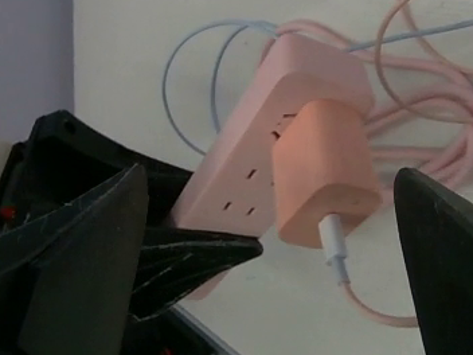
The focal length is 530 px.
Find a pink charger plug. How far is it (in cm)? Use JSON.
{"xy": [327, 171], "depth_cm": 18.4}
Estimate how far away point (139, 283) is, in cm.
27.5
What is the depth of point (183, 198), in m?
0.274
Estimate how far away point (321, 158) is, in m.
0.189
